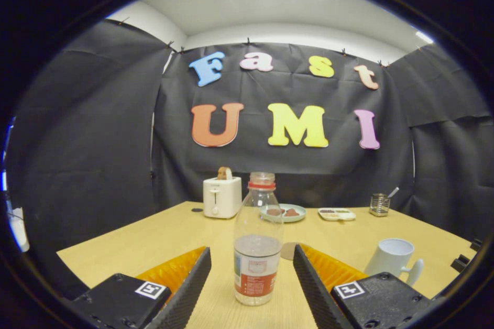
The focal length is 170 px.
0.09m wide hole, the bottle at (258, 230) pass or not
A: Yes B: No
Answer: A
How far away from the viewer does the toaster at (222, 194) sit?
A: 0.277m B: 0.639m C: 0.182m D: 0.421m
Answer: B
Say how far the bottle at (258, 230) is from the round plate at (285, 207).
A: 2.072m B: 0.640m C: 1.152m D: 0.356m
Answer: B
Please compute the straight-line distance between the red-and-white label at (255, 270) and the white cup at (390, 251).
A: 0.764m B: 0.342m C: 0.229m D: 0.511m
Answer: C
